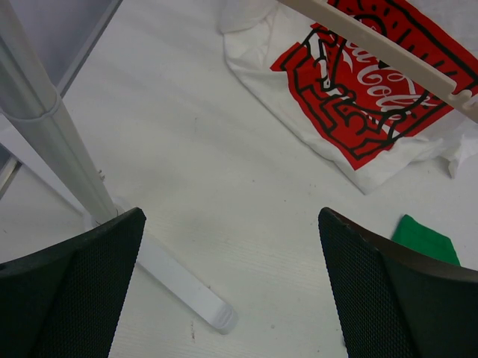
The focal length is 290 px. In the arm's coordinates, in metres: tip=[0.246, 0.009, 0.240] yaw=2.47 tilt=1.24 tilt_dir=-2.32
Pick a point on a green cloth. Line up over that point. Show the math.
Green cloth: at (412, 235)
Spot straight below the gripper: (195, 270)
Error right in the picture ≈ 0.322 m
Error up in the picture ≈ 0.056 m
Picture right, in the arm's axes = (cos(yaw), sin(yaw)) = (cos(2.47), sin(2.47)) = (-0.783, 0.622)
Picture up, in the arm's axes = (-sin(yaw), cos(yaw)) = (-0.622, -0.783)
Move = error right × picture right + error up × picture up = 0.322 × (-0.783, 0.622) + 0.056 × (-0.622, -0.783) = (-0.287, 0.156) m
Goal = tip + move = (0.246, 0.009) + (-0.287, 0.156) = (-0.041, 0.165) m
Distance to move = √((-0.287)² + 0.156²) = 0.327 m
Already lined up (within 0.02 m)? 0.327 ≥ 0.02, so no
